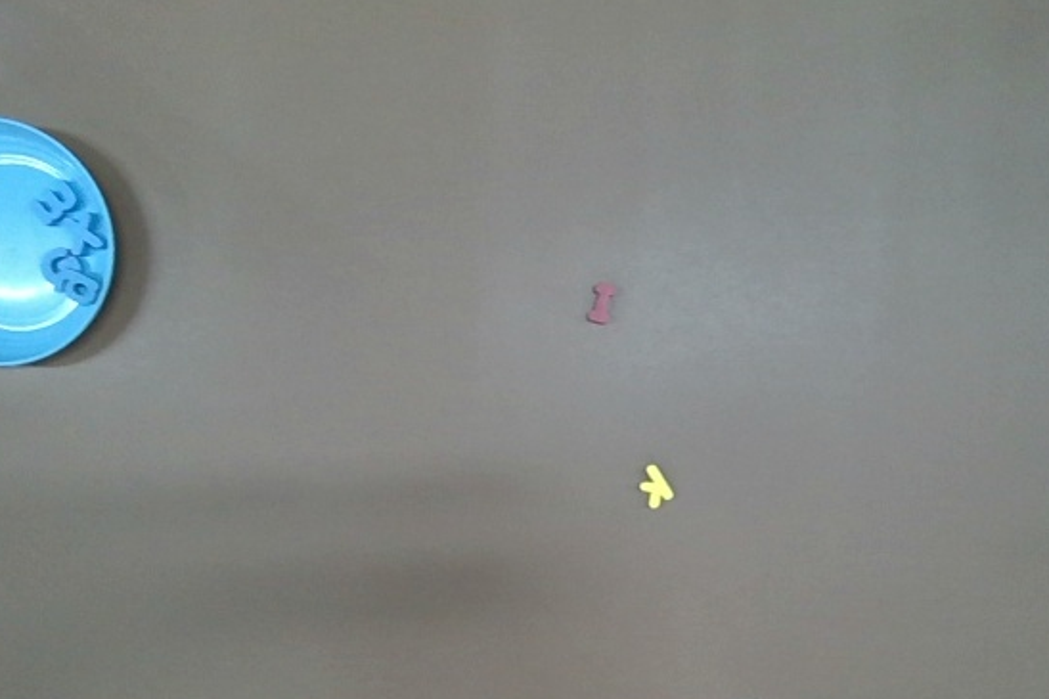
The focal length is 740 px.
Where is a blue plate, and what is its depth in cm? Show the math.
Position in the image: (29, 248)
Endpoints: (28, 127), (28, 362)
Size in pixels = 362 - 127 = 235 px
Actual size ≈ 18.8 cm
Distance from the camera = focal length * actual size / size in pixels = 740 * 18.8 / 235 = 59.2 cm
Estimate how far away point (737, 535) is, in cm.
63.5
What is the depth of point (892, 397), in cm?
62.0
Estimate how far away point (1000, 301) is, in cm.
61.0
